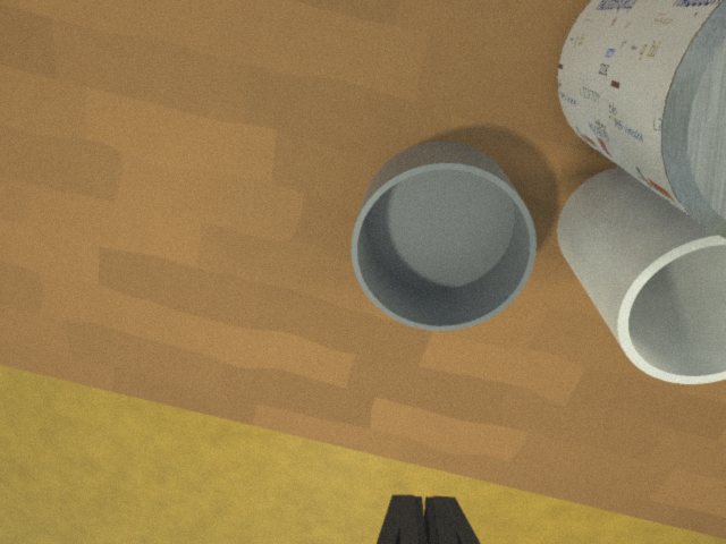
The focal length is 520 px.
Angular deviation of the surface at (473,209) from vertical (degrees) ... 90
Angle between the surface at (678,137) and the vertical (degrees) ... 45
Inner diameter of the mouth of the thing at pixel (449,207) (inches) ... 2.8
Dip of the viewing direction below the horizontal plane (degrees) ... 63
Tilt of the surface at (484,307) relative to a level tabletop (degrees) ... 89
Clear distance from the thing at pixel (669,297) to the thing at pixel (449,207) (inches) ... 0.8
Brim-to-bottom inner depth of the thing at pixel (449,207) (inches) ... 1.3
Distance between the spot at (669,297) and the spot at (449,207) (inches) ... 4.0
